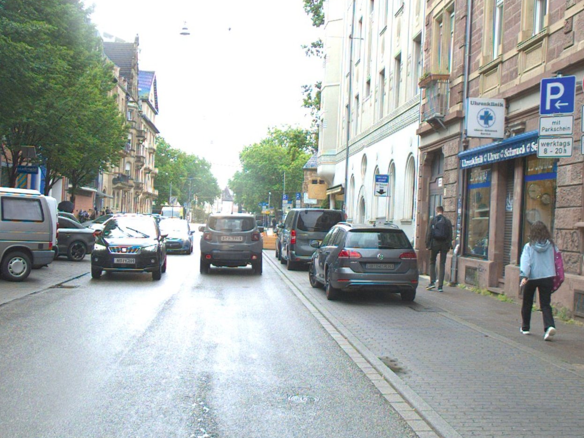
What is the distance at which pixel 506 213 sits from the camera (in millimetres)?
17074

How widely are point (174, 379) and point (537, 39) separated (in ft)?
35.7

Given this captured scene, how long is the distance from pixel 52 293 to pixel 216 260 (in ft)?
21.4

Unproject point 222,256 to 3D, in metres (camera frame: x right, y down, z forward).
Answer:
(-1.89, 0.97, 20.56)

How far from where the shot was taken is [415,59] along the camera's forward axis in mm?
26006

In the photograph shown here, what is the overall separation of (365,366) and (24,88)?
52.2 ft

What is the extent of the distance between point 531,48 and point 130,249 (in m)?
10.1

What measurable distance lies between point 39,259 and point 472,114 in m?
10.0

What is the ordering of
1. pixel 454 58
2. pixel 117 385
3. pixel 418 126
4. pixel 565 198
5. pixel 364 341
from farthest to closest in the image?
pixel 418 126 > pixel 454 58 > pixel 565 198 > pixel 364 341 > pixel 117 385

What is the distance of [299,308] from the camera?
531 inches

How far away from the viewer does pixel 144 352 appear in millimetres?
8600

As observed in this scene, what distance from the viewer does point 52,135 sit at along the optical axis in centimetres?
3485

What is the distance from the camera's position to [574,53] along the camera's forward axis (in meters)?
12.9

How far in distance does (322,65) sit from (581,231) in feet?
114

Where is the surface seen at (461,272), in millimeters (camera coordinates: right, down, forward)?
(4220, 1272, 19181)

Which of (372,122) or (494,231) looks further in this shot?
(372,122)

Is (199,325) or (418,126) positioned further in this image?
(418,126)

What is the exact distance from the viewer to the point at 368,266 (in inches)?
563

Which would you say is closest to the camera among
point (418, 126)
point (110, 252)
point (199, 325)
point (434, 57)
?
point (199, 325)

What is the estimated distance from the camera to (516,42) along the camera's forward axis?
1638 centimetres

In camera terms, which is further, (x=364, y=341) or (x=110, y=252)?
(x=110, y=252)

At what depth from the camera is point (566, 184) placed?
1339cm

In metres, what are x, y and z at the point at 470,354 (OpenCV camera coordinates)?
(2.09, 1.52, 9.04)
